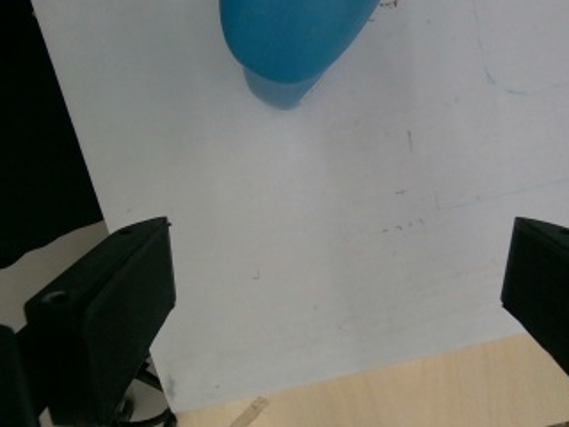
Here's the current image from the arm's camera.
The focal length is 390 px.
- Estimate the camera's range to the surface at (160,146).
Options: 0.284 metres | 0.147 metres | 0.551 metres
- 0.284 metres
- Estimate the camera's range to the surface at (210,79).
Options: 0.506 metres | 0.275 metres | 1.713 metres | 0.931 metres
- 0.275 metres
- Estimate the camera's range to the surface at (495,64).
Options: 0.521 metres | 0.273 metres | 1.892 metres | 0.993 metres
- 0.273 metres
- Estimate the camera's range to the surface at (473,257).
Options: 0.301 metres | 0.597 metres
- 0.301 metres
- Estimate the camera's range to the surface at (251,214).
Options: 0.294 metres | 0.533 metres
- 0.294 metres
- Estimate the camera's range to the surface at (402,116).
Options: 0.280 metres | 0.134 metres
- 0.280 metres
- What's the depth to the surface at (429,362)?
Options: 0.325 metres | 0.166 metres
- 0.325 metres
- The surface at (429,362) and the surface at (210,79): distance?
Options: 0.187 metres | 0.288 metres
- 0.288 metres
